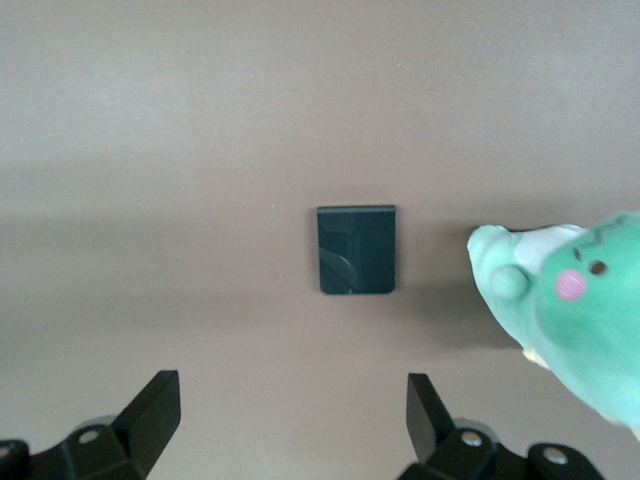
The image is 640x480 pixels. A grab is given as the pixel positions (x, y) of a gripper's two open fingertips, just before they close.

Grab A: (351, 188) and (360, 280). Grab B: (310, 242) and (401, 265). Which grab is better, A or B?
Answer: B

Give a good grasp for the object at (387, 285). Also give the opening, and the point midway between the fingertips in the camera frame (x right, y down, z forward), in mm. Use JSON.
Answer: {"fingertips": [[309, 250], [404, 250]], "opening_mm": 90, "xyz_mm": [32, 8, 368]}

